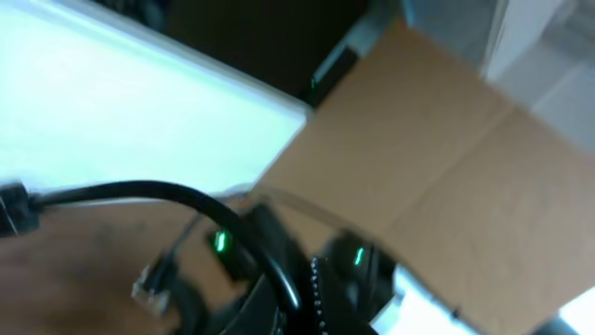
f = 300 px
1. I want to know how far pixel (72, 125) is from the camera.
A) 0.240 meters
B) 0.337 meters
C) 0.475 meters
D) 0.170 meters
C)
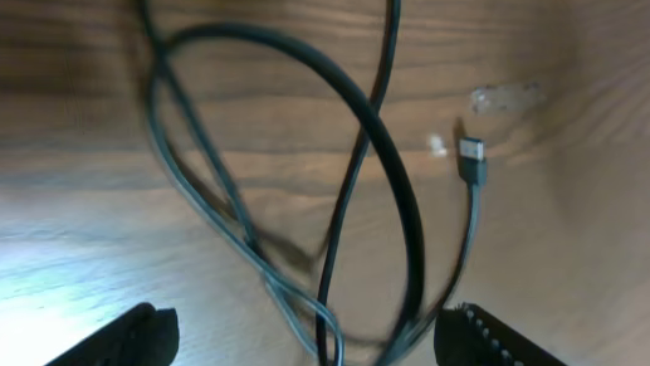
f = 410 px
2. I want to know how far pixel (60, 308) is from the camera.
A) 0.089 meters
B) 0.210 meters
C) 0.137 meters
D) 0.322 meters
C)
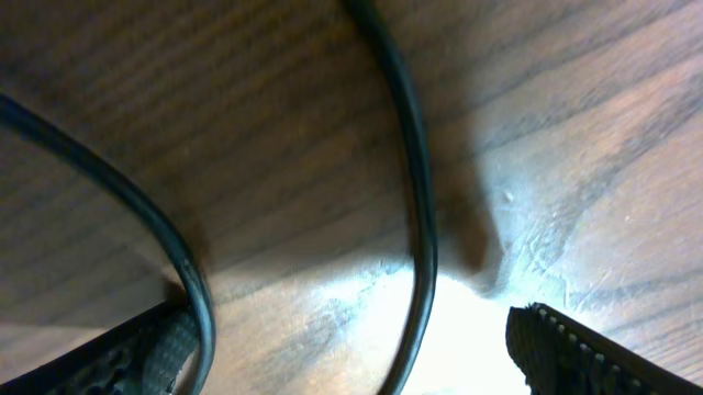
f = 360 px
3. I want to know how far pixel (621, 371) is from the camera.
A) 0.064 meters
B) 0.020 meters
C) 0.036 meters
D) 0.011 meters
A)
